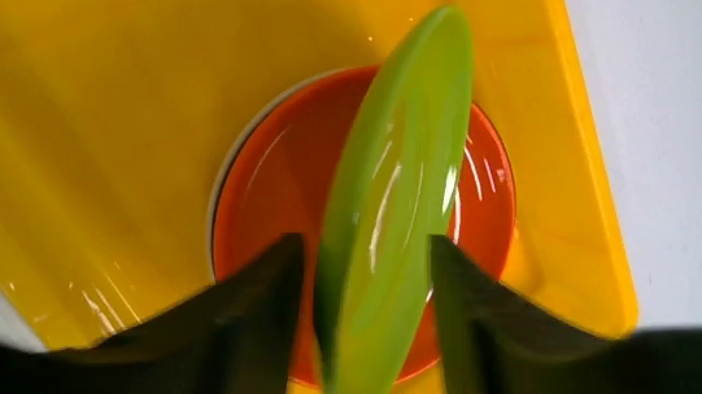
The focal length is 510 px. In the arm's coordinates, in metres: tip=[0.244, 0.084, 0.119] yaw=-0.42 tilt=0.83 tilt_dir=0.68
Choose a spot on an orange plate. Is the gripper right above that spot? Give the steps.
Orange plate: pixel (275, 187)
Where the gripper would land: (297, 203)
Offset right in the picture ~ -0.009 m
Offset up in the picture ~ 0.008 m
Picture right, in the arm's axes = (cos(yaw), sin(yaw)) = (cos(-0.42), sin(-0.42)) = (0.913, -0.408)
Picture up, in the arm's axes = (-sin(yaw), cos(yaw)) = (0.408, 0.913)
Move = offset right * picture right + offset up * picture up = -0.009 * (0.913, -0.408) + 0.008 * (0.408, 0.913) = (-0.005, 0.011) m
New position = tip + move = (0.244, 0.084) + (-0.005, 0.011) = (0.239, 0.095) m
Distance to move = sqrt((-0.005)**2 + 0.011**2) = 0.012 m
Lined up (within 0.02 m)? 0.012 < 0.02, so yes
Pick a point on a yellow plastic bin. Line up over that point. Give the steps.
Yellow plastic bin: pixel (145, 7)
Where the gripper would land: (297, 203)
Offset right in the picture ~ -0.050 m
Offset up in the picture ~ 0.081 m
Picture right, in the arm's axes = (cos(yaw), sin(yaw)) = (cos(-0.42), sin(-0.42)) = (0.913, -0.408)
Picture up, in the arm's axes = (-sin(yaw), cos(yaw)) = (0.408, 0.913)
Move = offset right * picture right + offset up * picture up = -0.050 * (0.913, -0.408) + 0.081 * (0.408, 0.913) = (-0.013, 0.094) m
New position = tip + move = (0.244, 0.084) + (-0.013, 0.094) = (0.231, 0.178) m
Distance to move = sqrt((-0.013)**2 + 0.094**2) = 0.095 m
Lined up before the move (within 0.02 m)? 0.095 >= 0.02, so no
